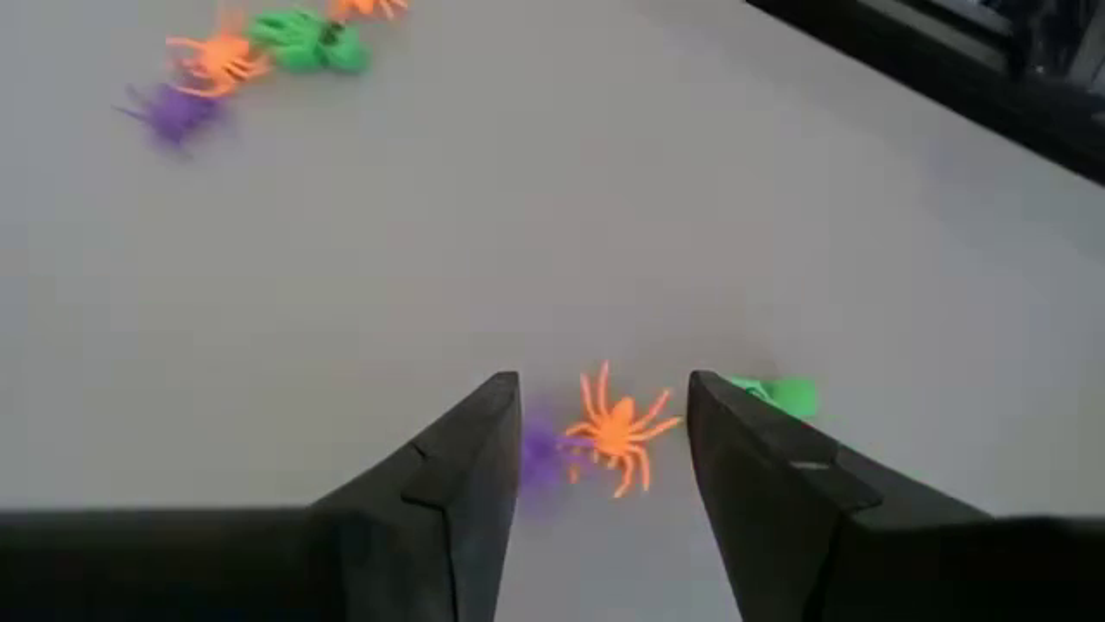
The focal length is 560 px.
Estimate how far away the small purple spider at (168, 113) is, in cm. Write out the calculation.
Actual span: about 1.6 cm
Endpoints: (157, 136), (180, 92)
Span in the image = sqrt((180 - 157)^2 + (136 - 92)^2) = 50 px
Depth = focal length * actual span / span in the image = 560 * 1.6 / 50 = 17.9 cm
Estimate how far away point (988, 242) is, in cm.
17.0
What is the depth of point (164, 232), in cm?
16.9
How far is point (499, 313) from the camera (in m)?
0.16
